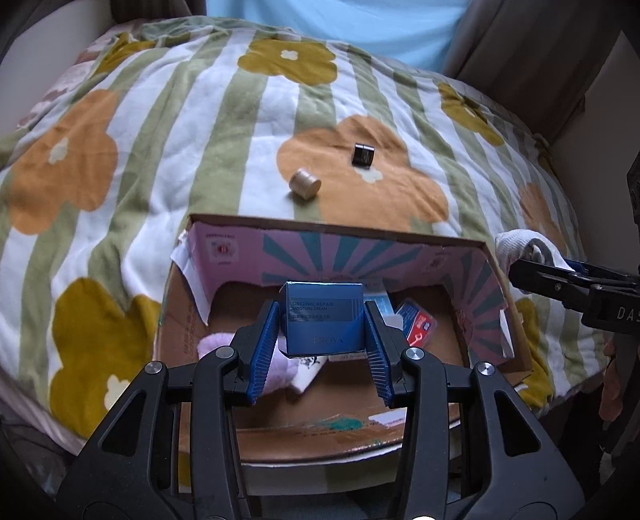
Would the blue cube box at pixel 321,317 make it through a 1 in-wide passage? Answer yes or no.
No.
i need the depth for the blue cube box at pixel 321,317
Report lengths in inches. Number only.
4.3
